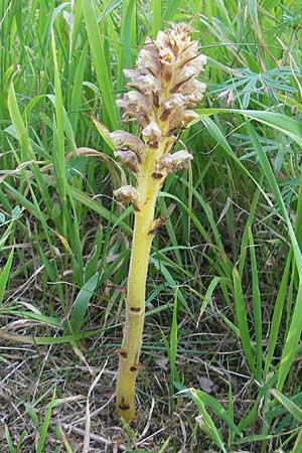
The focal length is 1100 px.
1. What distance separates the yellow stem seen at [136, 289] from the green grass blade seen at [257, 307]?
Taking depth into account, the yellow stem seen at [136, 289] and the green grass blade seen at [257, 307] are 10.9 cm apart.
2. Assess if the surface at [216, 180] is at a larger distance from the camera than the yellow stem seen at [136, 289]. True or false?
true
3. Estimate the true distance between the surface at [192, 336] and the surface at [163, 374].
The estimated distance from the surface at [163, 374] to the surface at [192, 336] is 5.5 cm.
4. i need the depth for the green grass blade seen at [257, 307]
The green grass blade seen at [257, 307] appears at a camera distance of 86.2 cm.
